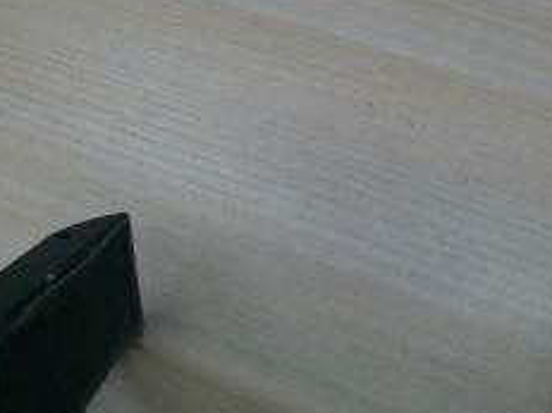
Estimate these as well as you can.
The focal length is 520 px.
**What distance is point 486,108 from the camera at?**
11.3 centimeters

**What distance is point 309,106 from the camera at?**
11.9 centimeters

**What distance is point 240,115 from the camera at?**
12.0 centimeters

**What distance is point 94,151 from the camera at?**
12.0 centimeters

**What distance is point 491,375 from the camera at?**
8.9 centimeters

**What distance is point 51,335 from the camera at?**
6.6 centimeters

